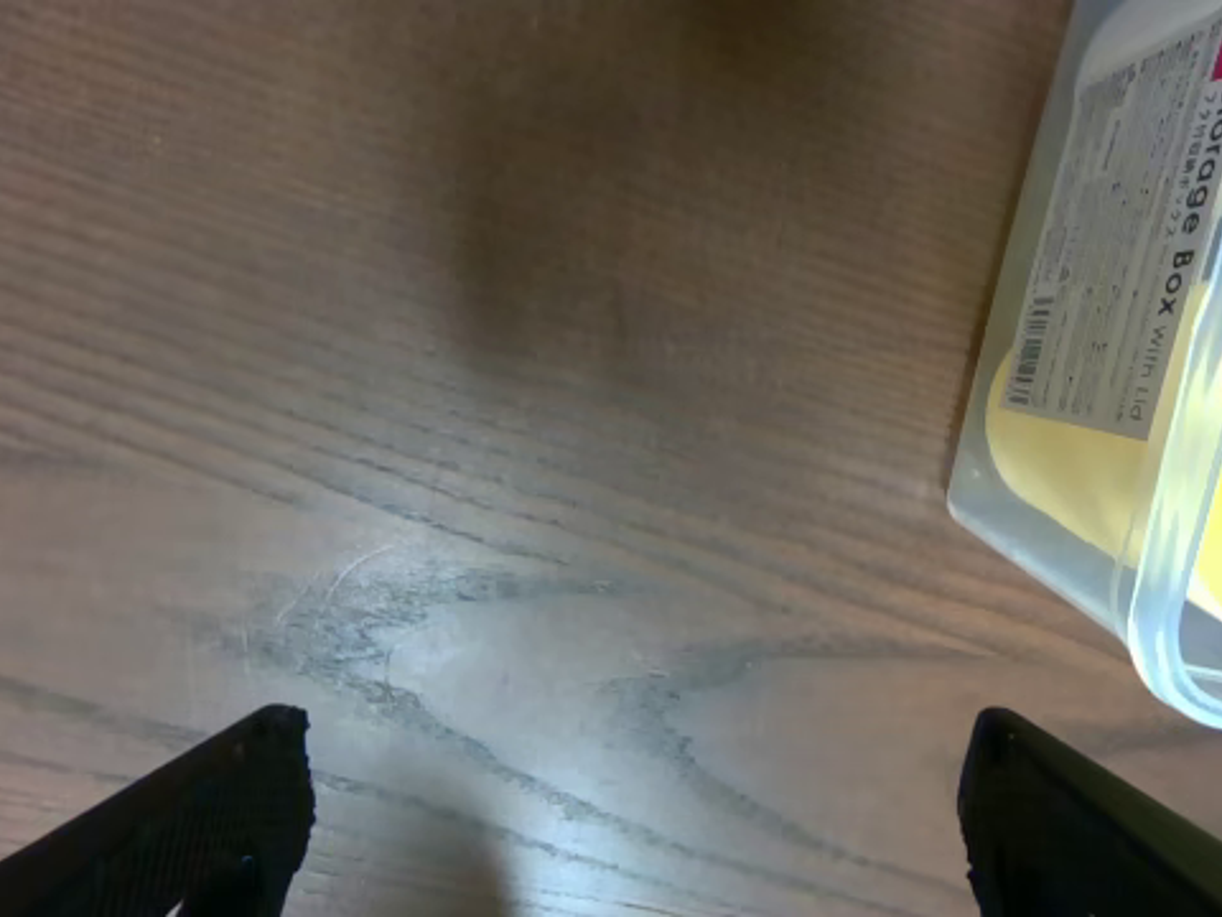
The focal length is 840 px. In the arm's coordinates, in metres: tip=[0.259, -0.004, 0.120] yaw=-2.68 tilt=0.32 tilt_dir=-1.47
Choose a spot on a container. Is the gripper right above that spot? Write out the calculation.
Container: at (1192, 467)
Going straight down, the gripper lands at: (578, 515)
Gap right in the picture ≈ 0.098 m
Gap up in the picture ≈ 0.028 m
Picture right, in the arm's axes = (cos(yaw), sin(yaw)) = (cos(-2.68), sin(-2.68)) = (-0.895, -0.445)
Picture up, in the arm's axes = (-sin(yaw), cos(yaw)) = (0.445, -0.895)
Move = gap right × picture right + gap up × picture up = 0.098 × (-0.895, -0.445) + 0.028 × (0.445, -0.895) = (-0.075, -0.069) m
New position = tip + move = (0.259, -0.004) + (-0.075, -0.069) = (0.184, -0.073) m
Distance to move = √((-0.075)² + (-0.069)²) = 0.102 m
Lined up (within 0.02 m)? 0.102 ≥ 0.02, so no
